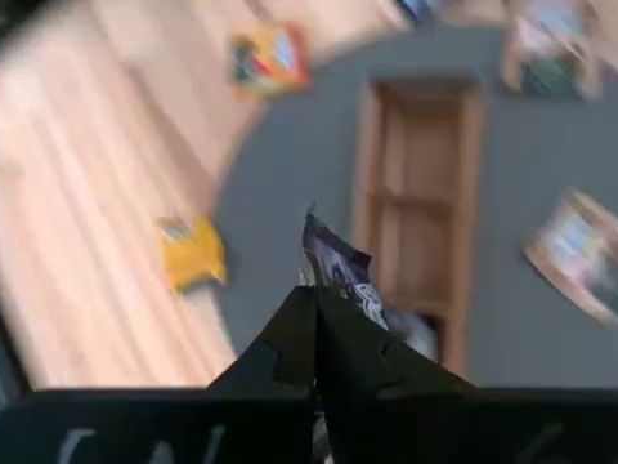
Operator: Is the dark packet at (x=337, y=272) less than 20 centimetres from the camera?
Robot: yes
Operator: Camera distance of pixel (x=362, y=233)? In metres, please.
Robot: 0.307 metres or so.
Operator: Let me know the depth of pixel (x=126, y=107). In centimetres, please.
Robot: 41.0 centimetres, roughly.
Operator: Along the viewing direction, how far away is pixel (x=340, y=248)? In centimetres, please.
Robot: The depth is 12.9 centimetres.
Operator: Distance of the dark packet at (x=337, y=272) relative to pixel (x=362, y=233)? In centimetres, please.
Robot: The distance is about 18.8 centimetres.
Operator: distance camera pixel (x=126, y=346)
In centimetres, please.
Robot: 38.7 centimetres.
